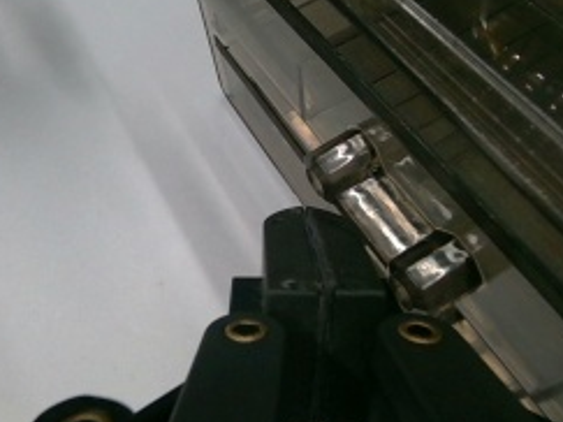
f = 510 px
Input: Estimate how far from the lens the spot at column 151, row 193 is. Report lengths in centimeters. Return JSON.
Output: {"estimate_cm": 20.1}
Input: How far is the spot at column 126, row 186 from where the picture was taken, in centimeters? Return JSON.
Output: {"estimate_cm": 20.4}
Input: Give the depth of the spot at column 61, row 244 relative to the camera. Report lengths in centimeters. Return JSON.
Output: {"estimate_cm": 19.4}
